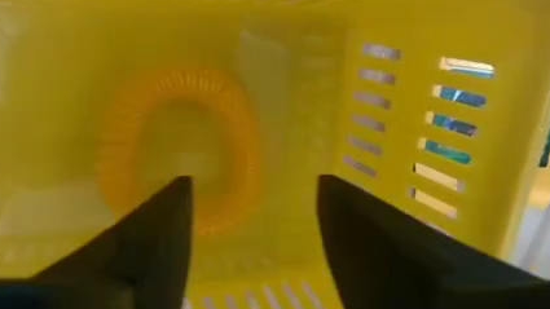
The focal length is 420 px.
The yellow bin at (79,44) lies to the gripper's left.
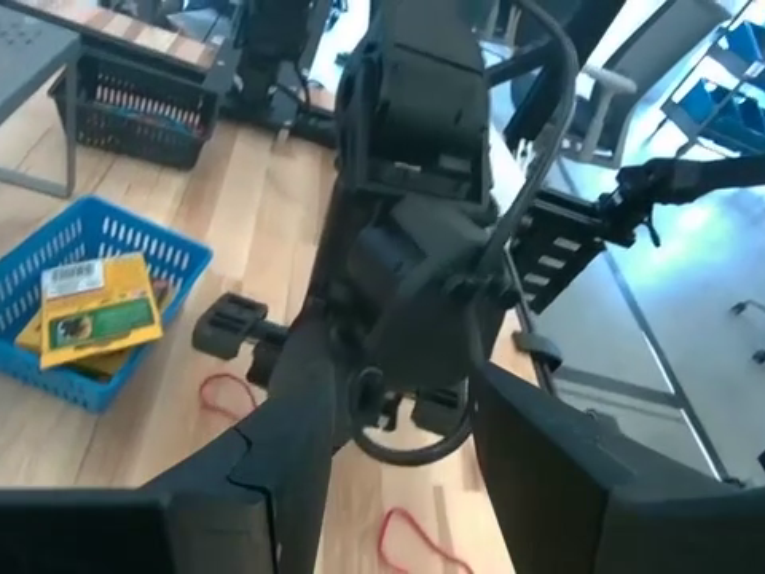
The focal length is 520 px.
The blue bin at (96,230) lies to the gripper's left.
